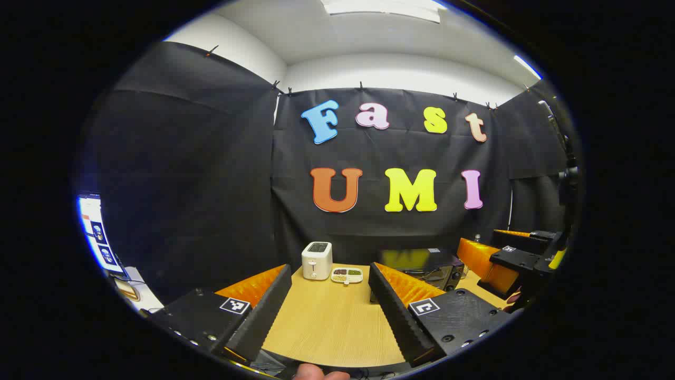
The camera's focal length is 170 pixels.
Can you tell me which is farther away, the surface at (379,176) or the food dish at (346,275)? The surface at (379,176).
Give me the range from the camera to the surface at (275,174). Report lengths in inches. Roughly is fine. Estimated at 39 in.
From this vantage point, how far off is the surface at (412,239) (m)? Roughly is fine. The surface at (412,239) sits about 0.92 m away.
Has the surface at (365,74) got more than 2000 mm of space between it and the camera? no
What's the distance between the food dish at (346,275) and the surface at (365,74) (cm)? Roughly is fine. Approximately 165 cm.
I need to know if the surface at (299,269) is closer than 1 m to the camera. yes
